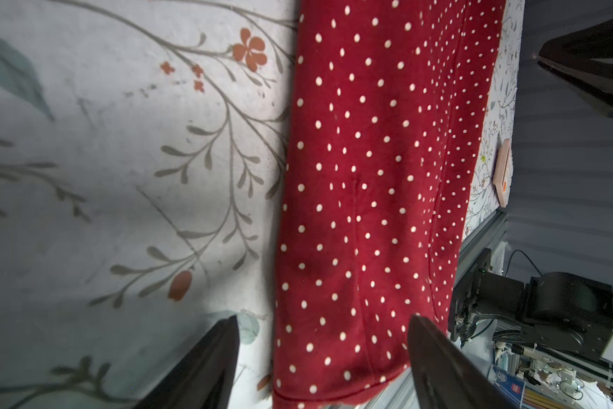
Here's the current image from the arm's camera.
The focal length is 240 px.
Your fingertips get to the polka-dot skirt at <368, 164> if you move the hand 0.029 meters right, 0.037 meters up and 0.074 meters forward.
